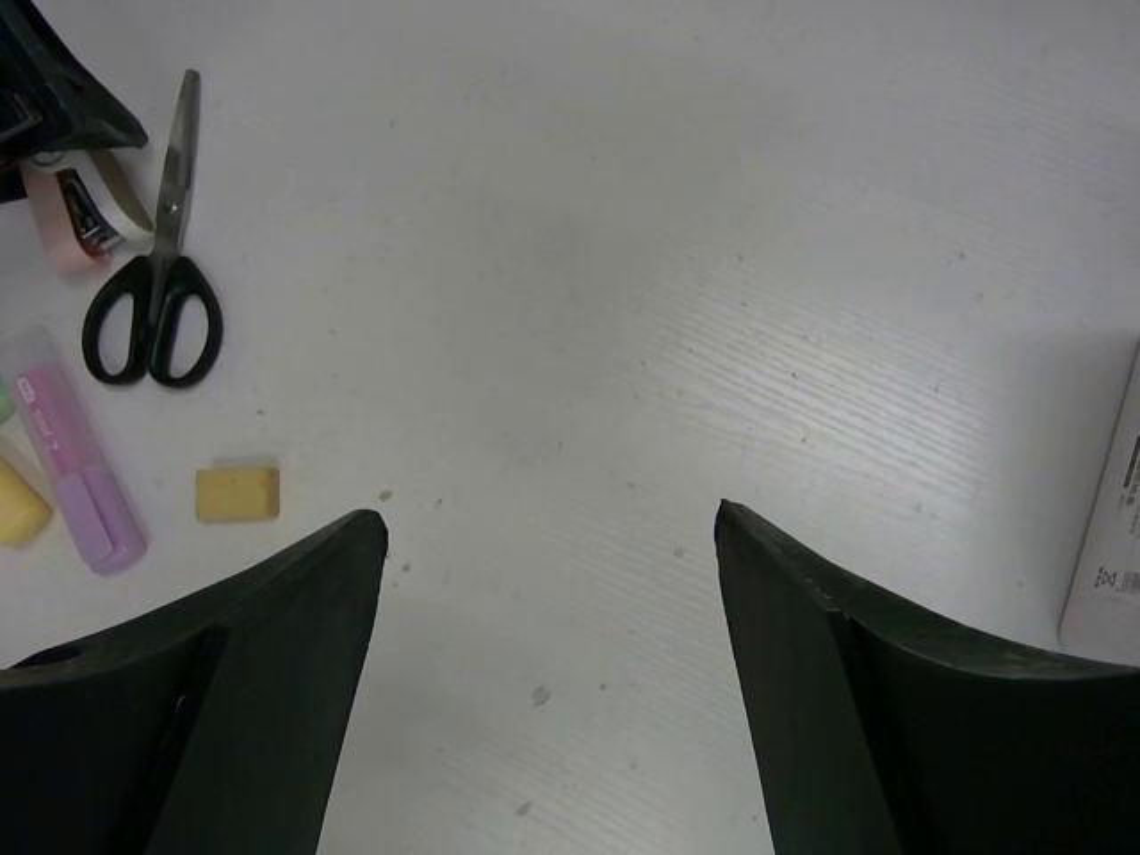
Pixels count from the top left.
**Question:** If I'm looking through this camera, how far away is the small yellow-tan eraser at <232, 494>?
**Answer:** 30.1 cm

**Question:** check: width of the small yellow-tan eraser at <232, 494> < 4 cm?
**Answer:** yes

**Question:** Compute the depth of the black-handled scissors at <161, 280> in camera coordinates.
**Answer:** 32.1 cm

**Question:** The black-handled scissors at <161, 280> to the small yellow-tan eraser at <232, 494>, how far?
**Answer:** 10.8 cm

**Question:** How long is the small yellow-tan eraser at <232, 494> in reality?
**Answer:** 3.5 cm

